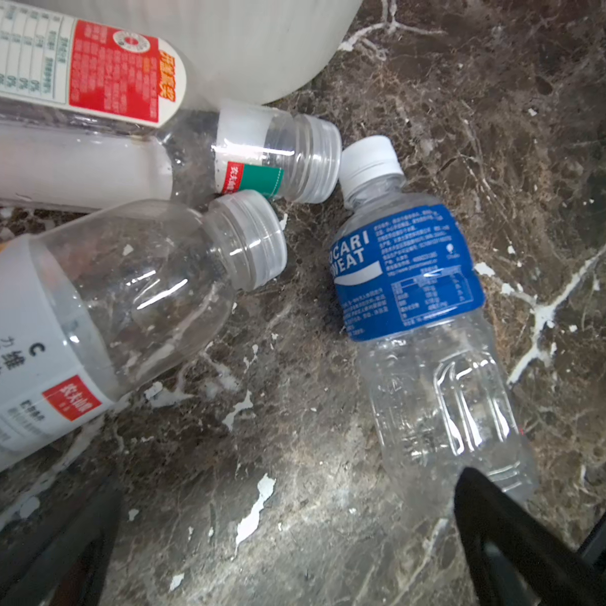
**Question:** Which of the blue-labelled bottle at [414, 293] or the red-and-white labelled bottle at [20, 68] sits with a smaller gap to the image's upper border?
**Answer:** the red-and-white labelled bottle

**Question:** If every pixel's x is replaced by the image width minus x, which side of the blue-labelled bottle at [414, 293] does the red-and-white labelled bottle at [20, 68] land on, left or right?
**Answer:** right

**Question:** From the camera's viewpoint, on which side of the red-and-white labelled bottle at [20, 68] is the blue-labelled bottle at [414, 293] not located: right or left?
**Answer:** left

